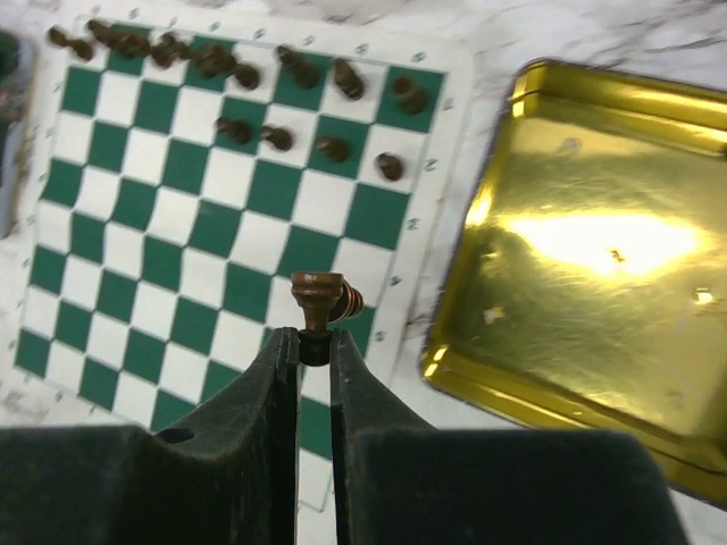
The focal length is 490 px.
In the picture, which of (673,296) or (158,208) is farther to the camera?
(158,208)

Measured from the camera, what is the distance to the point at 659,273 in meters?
0.272

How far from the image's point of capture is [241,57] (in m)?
0.336

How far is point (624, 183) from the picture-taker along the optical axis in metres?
0.276

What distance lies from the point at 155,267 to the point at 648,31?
34.5 cm

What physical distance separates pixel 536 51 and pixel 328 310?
8.81 inches

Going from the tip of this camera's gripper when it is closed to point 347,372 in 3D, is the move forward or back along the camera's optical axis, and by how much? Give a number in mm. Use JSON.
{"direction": "back", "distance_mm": 45}

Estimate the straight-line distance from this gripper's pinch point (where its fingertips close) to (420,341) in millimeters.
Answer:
171

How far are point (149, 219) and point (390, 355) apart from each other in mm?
206

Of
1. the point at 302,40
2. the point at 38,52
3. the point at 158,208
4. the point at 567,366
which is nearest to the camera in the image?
the point at 567,366

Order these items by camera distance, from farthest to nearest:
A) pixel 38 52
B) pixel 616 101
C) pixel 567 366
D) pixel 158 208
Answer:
pixel 38 52 > pixel 158 208 > pixel 567 366 > pixel 616 101

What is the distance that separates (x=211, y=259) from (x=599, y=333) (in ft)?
0.828

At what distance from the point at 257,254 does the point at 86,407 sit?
7.93 inches

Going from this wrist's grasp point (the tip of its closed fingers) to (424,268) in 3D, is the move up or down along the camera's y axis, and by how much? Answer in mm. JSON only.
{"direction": "up", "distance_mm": 22}

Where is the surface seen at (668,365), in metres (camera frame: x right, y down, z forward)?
(0.163, 0.050, 0.272)

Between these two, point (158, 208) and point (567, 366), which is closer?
point (567, 366)

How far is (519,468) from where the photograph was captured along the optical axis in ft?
0.107

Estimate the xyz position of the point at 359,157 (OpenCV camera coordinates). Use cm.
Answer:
(-0.3, -7.4, 31.6)

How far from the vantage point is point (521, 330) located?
29.3 centimetres

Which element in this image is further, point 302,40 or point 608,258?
point 302,40

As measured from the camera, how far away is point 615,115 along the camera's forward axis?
0.274 meters

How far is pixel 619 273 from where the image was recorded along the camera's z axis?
10.94 inches

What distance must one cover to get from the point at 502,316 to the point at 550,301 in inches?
1.08

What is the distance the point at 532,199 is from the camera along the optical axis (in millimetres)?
289

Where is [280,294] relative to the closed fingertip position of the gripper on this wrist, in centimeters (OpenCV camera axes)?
(-4.3, -0.5, 18.6)

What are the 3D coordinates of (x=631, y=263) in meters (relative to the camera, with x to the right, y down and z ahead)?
(0.145, -0.005, 0.276)

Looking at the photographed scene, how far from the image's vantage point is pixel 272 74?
0.330 meters
